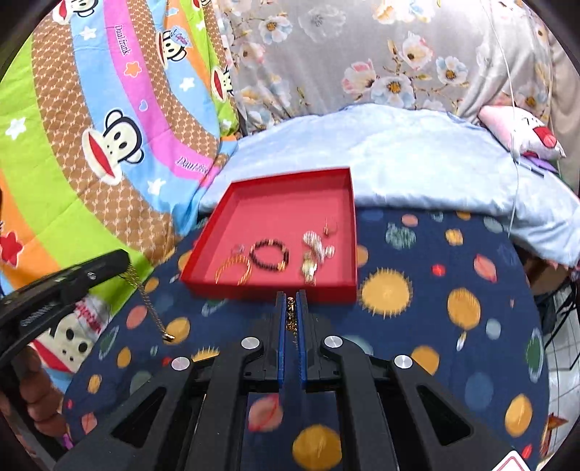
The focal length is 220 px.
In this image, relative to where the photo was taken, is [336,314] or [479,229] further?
[479,229]

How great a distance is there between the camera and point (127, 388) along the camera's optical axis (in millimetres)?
199

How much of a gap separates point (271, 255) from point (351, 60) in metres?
1.007

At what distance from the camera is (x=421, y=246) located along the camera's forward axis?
306mm

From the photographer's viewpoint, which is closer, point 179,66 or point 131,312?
point 131,312

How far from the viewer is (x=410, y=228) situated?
0.344 metres

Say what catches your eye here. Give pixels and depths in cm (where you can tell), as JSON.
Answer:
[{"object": "planet-print bedspread", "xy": [416, 347], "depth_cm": 19.4}, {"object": "thin gold chain", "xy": [148, 304]}]

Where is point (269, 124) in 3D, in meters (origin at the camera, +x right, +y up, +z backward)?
(-0.121, 0.671, -1.126)

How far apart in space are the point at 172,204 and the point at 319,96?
2.991 feet

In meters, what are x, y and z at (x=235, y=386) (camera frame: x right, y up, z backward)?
(-0.016, -0.040, -0.052)

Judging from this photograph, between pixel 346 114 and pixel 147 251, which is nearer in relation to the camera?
pixel 147 251

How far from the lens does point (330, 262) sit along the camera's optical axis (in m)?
0.311

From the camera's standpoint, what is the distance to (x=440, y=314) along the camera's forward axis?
214 millimetres

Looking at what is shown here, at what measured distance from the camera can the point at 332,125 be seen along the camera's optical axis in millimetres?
878

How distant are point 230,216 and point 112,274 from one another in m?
0.319

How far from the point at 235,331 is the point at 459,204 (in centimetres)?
43.6

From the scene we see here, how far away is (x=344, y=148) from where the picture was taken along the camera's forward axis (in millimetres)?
619

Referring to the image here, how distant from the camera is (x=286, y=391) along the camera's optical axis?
193mm
